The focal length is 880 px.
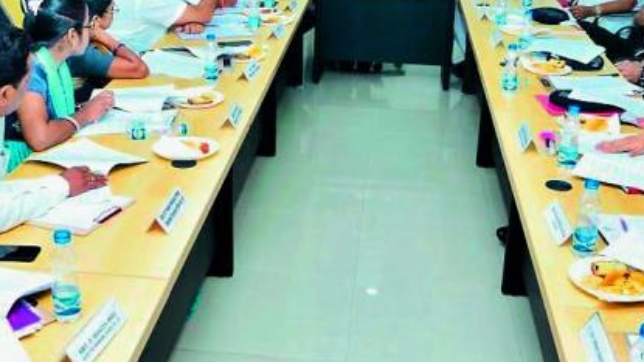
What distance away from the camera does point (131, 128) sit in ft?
8.95

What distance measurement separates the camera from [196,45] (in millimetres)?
3921

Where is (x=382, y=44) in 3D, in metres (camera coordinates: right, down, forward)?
(0.39, -0.88, 5.68)

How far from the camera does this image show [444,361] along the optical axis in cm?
277

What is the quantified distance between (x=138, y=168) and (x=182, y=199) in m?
0.25

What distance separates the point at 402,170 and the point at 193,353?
1.85 m

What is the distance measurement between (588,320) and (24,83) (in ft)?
4.70

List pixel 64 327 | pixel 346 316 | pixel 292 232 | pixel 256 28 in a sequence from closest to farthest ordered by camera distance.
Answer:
pixel 64 327
pixel 346 316
pixel 292 232
pixel 256 28

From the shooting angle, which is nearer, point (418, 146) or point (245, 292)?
point (245, 292)

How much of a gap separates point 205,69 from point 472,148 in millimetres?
1766

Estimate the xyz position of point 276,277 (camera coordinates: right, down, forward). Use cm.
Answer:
(-17, 36, 325)

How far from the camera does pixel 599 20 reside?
5.77 meters

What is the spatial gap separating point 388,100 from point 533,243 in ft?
10.9

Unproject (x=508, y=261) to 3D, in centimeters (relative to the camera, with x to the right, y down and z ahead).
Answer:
(66, 29, 313)

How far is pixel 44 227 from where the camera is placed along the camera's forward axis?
2.09 metres

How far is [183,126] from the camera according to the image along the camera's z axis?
9.23 ft

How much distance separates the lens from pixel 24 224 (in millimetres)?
2097

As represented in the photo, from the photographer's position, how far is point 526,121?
10.1 feet

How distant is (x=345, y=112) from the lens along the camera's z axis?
203 inches

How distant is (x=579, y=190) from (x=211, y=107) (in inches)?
50.9

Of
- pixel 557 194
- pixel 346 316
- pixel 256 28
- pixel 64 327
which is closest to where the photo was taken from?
pixel 64 327

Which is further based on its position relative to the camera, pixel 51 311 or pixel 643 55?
pixel 643 55
